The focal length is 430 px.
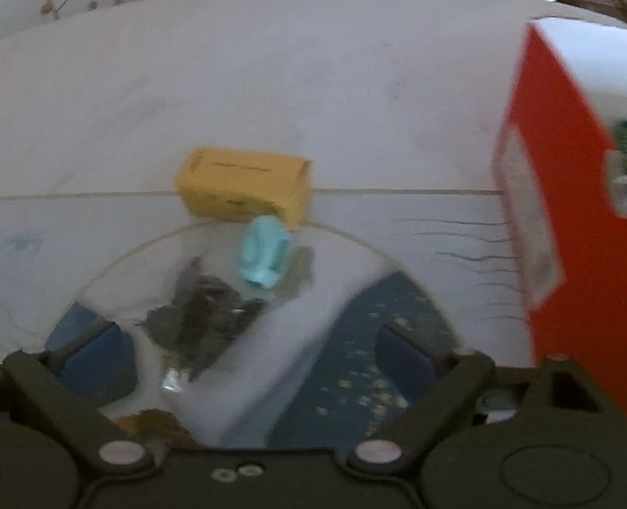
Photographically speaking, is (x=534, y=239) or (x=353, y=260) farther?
(x=353, y=260)

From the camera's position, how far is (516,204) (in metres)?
0.23

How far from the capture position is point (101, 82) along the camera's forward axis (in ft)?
1.17

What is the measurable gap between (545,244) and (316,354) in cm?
12.9

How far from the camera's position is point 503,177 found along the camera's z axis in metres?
0.25

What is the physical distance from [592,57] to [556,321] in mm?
146

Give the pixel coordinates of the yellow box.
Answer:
(244, 187)

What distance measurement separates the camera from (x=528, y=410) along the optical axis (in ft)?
0.22

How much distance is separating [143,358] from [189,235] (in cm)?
8.2

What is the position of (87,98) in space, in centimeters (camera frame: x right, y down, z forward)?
(-20.6, -14.4, 34.4)

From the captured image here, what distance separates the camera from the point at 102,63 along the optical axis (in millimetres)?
373

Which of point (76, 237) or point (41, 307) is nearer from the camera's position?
point (41, 307)

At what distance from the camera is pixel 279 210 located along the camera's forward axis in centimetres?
23.6

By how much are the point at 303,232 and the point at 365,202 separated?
1.71 inches

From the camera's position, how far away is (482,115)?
0.976ft

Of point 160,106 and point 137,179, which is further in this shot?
point 160,106

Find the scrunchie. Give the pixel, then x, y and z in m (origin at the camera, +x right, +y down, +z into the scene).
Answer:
[150,426], at (-0.077, 0.086, 0.190)

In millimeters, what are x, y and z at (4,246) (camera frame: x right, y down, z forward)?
(-228, -2, 264)

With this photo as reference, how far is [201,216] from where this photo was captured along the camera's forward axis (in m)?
0.27

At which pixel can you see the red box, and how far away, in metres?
[594,248], 0.149 metres
